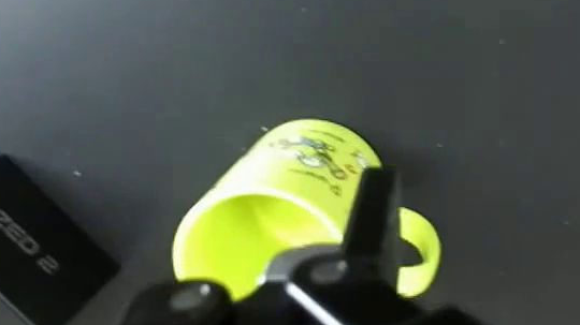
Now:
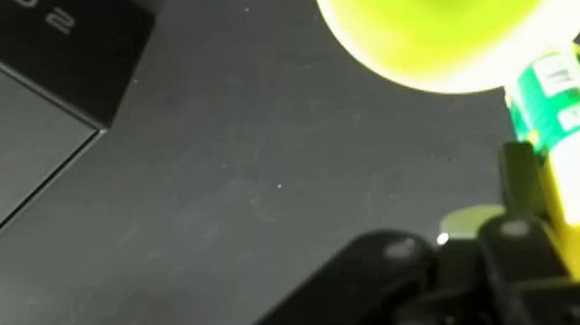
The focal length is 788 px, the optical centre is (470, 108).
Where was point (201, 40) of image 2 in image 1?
[149, 287]
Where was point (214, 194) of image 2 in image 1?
out of view
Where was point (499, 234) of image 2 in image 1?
on the gripper
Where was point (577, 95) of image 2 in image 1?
out of view
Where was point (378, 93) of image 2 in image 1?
out of view
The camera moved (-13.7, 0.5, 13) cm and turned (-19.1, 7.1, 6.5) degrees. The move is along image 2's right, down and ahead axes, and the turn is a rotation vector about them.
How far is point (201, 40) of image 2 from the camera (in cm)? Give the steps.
Same point in image 1: (149, 287)
Lens distortion: small
Without the rotation = (149, 287) rotated by (19.1, -7.1, -6.5) degrees = (47, 66)
Disparity in x = 47 − 201 = -154 px
Pixels from centre = 47 − 470 = -423 px
Depth = (focal length × move right − pixels from centre × move ahead) ÷ disparity = (788 × (-13.7) − (-423) × 13) ÷ (-154) = (-10795.6 − (-5499)) ÷ (-154) = -5296.6 ÷ (-154) = 34.4 cm
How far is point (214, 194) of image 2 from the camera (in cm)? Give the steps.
Same point in image 1: out of view, so can't triangulate
Depth ≈ 40.7 cm
